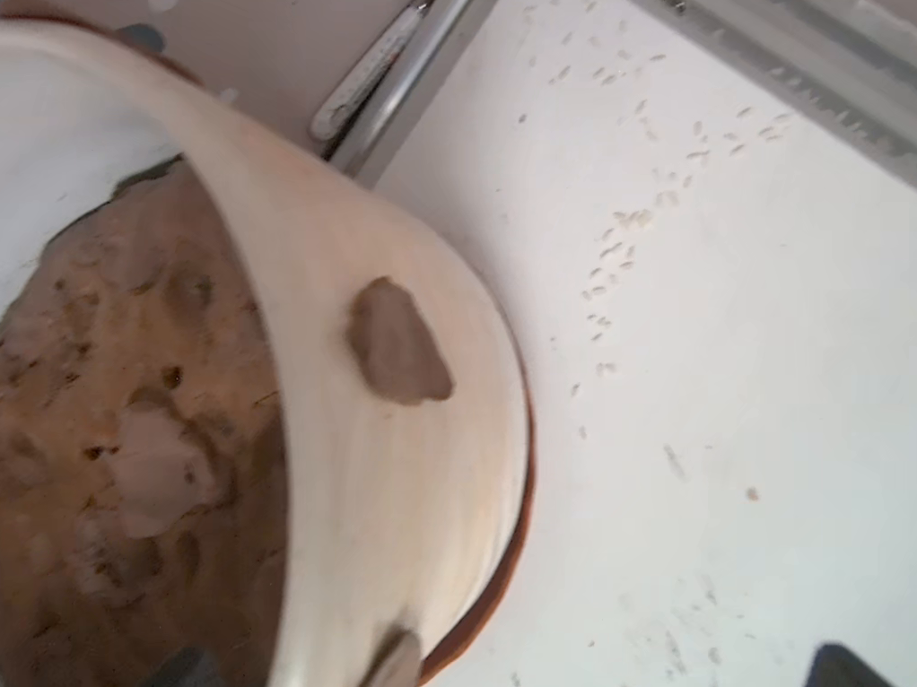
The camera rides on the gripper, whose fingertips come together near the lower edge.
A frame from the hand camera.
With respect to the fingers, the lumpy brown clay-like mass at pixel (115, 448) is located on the left.
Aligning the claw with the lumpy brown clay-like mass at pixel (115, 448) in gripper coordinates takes 5.1 inches to the left and 1.2 inches down.
